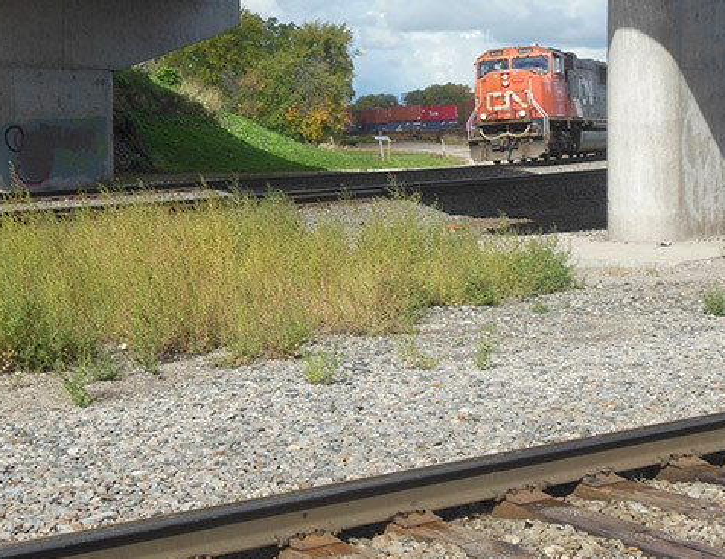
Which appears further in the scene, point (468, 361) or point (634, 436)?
point (468, 361)

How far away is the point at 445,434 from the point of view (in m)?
6.22

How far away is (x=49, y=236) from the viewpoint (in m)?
9.90

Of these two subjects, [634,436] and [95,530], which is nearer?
[95,530]

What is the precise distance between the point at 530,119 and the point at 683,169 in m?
19.4

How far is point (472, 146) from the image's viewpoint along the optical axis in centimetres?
3780

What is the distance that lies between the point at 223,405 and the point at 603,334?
13.3 ft

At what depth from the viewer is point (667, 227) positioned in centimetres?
1607

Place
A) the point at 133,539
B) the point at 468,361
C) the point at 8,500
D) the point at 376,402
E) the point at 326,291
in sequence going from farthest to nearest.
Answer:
the point at 326,291 > the point at 468,361 > the point at 376,402 > the point at 8,500 > the point at 133,539

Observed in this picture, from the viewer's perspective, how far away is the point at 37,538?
450cm

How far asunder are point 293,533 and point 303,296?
567 cm

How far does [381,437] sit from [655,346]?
11.5ft

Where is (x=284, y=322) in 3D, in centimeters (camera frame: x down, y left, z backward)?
(34, 63, -901)

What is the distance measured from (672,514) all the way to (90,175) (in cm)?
2735

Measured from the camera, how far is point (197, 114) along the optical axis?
41598 millimetres

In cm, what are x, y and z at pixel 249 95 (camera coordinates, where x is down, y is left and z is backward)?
(-1073, 661, -6525)

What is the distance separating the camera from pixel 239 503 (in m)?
4.54

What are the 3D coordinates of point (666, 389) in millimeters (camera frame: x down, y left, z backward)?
(689, -1915, -7380)

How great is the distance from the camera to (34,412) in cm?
686

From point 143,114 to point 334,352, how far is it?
32796 mm

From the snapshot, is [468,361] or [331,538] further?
[468,361]

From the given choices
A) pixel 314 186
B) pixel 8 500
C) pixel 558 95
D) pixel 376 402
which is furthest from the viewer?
pixel 558 95

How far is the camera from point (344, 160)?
42713 millimetres
